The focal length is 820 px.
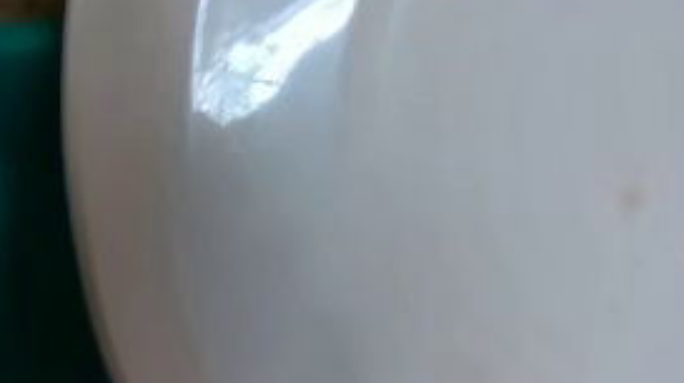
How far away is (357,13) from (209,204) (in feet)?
0.107

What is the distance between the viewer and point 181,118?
4.13 inches

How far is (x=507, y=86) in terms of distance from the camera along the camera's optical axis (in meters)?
0.121

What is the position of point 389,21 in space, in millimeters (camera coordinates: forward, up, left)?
(115, 23, -6)

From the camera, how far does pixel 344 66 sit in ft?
0.370

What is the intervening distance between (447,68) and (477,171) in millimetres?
15

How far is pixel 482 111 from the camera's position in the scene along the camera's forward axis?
12.0 centimetres

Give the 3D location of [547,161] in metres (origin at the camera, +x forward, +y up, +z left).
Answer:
(0.124, 0.004, -0.030)

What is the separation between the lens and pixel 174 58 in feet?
0.343

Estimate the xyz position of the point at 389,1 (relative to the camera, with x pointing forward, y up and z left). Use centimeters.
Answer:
(11.5, 2.5, -0.6)

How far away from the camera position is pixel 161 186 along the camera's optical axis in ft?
0.339

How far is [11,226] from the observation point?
11.7 centimetres

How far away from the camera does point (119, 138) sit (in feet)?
0.330

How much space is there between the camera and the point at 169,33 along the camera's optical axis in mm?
104

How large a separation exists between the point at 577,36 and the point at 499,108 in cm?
1.6
